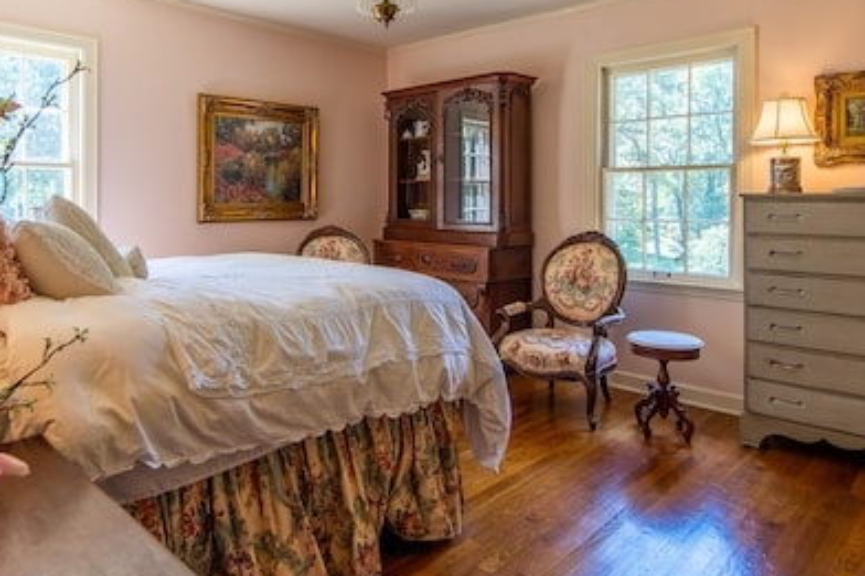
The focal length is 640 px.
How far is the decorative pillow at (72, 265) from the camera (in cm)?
176.5
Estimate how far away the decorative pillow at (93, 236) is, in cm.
219.3
